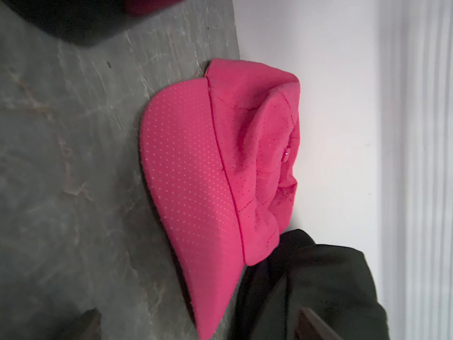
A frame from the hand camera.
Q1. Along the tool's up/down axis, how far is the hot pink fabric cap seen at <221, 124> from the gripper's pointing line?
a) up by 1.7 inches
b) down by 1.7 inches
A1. a

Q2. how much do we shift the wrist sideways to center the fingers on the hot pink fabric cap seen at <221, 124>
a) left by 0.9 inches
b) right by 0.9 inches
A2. b

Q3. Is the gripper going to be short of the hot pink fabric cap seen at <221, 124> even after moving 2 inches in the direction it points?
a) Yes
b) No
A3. a

